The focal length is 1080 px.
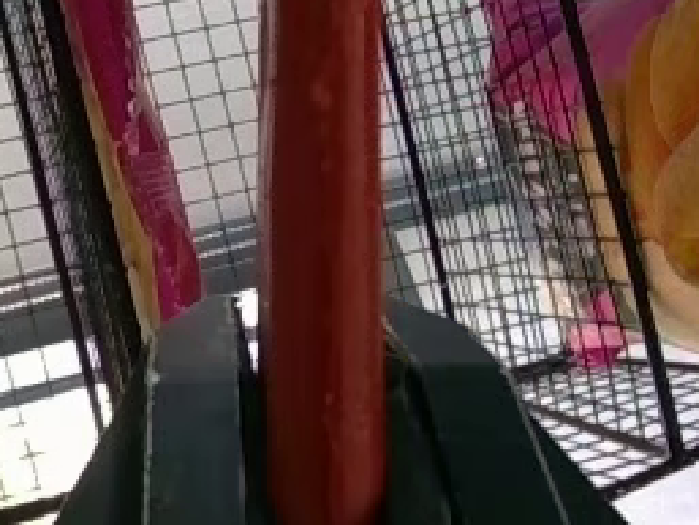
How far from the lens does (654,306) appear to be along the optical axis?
33.1 centimetres

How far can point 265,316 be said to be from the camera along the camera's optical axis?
0.226 ft

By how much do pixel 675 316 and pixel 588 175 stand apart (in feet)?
0.163

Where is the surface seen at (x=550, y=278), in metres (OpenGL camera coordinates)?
(0.069, -0.005, -0.386)

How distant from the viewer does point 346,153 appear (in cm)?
6.6

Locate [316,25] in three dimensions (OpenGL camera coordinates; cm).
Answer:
(-0.2, 1.4, -6.5)

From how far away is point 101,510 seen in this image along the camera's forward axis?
0.223 feet

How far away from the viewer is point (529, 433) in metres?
0.077

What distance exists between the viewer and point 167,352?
8.1 centimetres

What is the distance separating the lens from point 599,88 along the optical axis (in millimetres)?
329

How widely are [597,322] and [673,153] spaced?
0.235ft

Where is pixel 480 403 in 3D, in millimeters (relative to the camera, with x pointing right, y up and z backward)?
(9, -10, -78)

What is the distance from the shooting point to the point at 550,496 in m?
0.072

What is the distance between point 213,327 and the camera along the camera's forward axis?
8.4 centimetres

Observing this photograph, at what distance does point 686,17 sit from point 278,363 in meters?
0.255
